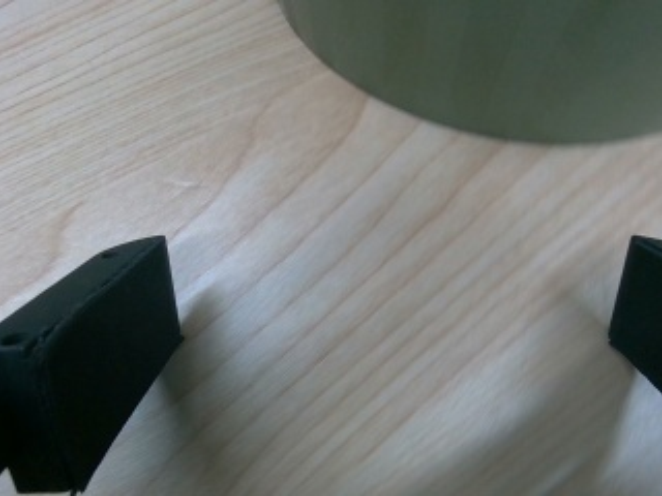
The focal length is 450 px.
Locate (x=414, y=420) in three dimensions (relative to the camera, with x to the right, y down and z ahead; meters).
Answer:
(0.017, 0.035, 0.089)

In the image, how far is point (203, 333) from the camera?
0.10m

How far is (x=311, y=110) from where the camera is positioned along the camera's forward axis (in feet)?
0.40

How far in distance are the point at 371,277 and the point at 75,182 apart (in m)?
0.08

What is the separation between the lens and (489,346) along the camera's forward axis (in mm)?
94

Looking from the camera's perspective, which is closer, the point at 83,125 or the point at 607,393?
the point at 607,393

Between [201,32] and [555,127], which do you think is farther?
[201,32]

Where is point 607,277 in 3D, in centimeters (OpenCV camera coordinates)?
(6.3, 0.7, 9.9)

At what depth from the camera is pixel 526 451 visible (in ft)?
0.28

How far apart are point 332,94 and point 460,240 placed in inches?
2.15

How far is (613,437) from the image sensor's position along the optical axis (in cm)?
8.6

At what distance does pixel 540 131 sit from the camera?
11.2 centimetres

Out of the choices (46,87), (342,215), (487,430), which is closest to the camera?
(487,430)

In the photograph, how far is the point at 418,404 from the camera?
90mm

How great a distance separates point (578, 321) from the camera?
0.313ft

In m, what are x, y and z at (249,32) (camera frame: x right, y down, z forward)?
(-0.024, -0.065, 0.136)

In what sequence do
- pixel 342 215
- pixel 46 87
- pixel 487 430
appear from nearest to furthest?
1. pixel 487 430
2. pixel 342 215
3. pixel 46 87

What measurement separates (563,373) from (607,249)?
32 mm

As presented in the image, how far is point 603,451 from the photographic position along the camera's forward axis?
0.09 meters

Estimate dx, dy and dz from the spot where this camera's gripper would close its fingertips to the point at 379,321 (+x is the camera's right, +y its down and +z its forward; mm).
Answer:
(-5, 9, -15)

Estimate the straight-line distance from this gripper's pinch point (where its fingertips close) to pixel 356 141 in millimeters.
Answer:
37

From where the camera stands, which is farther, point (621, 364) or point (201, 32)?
point (201, 32)

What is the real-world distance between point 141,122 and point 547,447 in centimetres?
12.4

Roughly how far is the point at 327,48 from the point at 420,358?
8.6 cm

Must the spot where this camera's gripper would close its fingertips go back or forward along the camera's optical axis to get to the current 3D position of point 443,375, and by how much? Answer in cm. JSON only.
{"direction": "back", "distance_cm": 2.0}

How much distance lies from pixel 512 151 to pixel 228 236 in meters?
0.07

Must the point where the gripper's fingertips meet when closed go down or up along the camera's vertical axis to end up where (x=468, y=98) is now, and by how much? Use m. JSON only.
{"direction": "up", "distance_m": 0.045}
